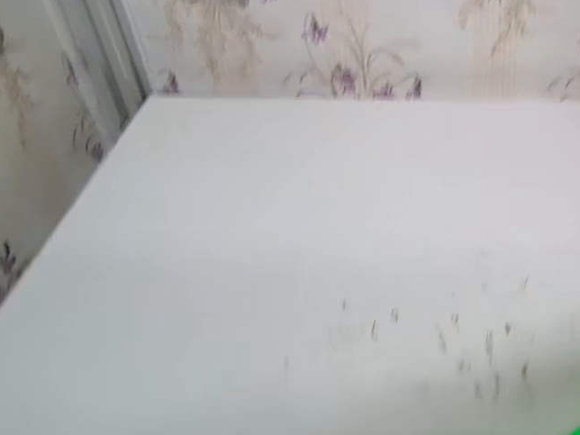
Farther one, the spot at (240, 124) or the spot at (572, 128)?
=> the spot at (240, 124)
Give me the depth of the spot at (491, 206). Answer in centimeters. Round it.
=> about 39 cm
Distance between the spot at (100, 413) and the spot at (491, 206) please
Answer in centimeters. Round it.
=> about 24 cm
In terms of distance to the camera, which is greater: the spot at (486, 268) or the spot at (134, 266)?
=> the spot at (134, 266)
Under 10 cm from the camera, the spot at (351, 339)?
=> no
